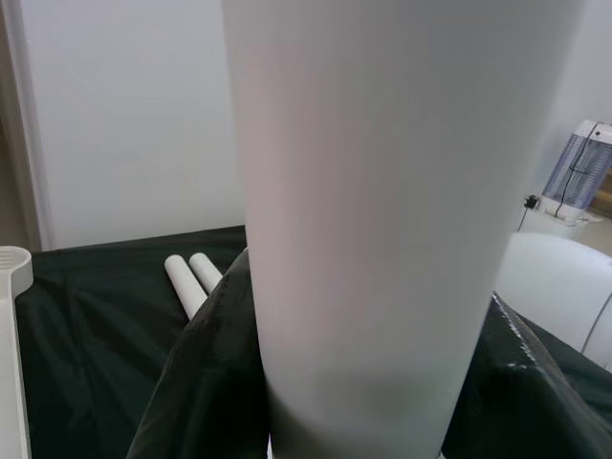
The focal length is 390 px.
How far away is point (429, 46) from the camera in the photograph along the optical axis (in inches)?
1.69

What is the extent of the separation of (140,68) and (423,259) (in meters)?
0.569

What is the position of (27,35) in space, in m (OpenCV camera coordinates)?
(-0.326, -0.223, 0.438)

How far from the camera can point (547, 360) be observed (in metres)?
0.062

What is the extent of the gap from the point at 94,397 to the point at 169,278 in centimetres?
17.5

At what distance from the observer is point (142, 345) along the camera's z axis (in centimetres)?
37.0

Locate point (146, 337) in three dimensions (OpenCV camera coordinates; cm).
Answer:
(-16.3, 10.7, 38.1)

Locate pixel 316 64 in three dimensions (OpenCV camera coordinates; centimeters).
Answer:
(0.1, -2.0, 4.6)

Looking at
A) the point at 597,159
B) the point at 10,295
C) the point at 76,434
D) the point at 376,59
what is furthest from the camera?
the point at 597,159

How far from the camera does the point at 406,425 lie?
58 mm

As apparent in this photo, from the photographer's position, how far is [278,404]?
2.37 inches

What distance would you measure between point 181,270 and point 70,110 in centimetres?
26.1

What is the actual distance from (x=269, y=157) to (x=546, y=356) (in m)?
0.054

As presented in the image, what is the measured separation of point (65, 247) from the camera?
56.9 cm

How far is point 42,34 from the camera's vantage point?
17.53 inches

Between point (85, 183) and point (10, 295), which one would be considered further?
point (85, 183)

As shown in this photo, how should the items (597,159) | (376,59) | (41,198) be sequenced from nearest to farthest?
(376,59), (41,198), (597,159)

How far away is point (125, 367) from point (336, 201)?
1.192ft

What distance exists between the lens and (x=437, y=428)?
0.200 ft

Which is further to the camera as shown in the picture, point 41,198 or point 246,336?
point 41,198

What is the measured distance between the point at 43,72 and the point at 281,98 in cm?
55.3

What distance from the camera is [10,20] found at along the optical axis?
16.69 inches

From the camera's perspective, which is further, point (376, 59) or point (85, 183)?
point (85, 183)
